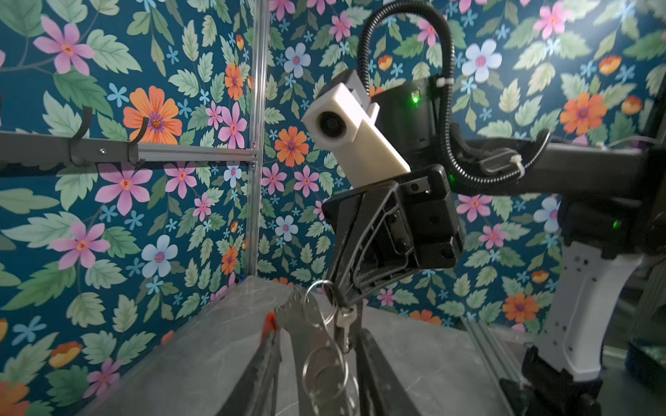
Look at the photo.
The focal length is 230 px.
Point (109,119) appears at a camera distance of 15 inches.
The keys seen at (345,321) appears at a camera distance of 5 inches.
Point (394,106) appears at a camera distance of 9 inches.
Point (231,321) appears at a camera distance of 24 inches.
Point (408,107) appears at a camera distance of 9 inches.
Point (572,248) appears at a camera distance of 15 inches.
